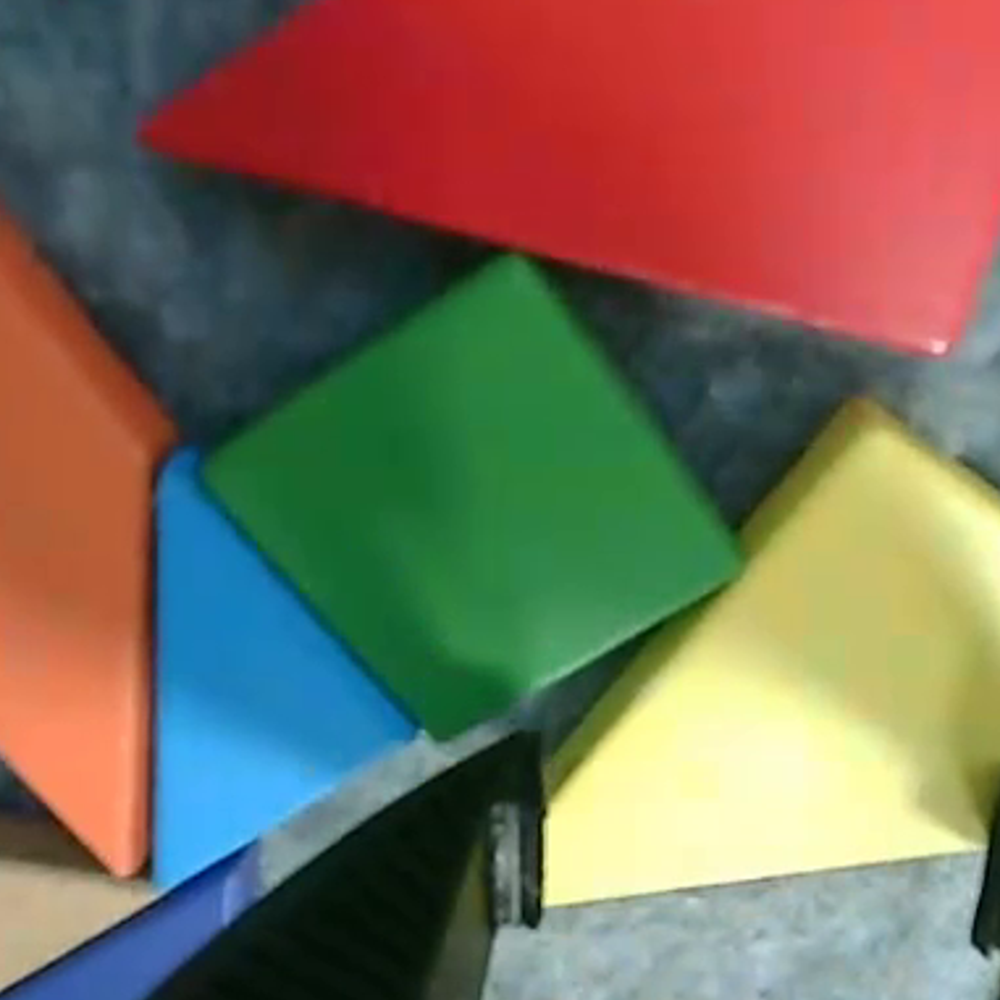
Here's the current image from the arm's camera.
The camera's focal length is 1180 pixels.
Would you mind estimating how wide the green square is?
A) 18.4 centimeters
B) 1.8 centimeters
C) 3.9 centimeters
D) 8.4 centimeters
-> C
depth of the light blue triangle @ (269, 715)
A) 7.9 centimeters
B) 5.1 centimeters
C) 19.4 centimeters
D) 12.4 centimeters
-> D
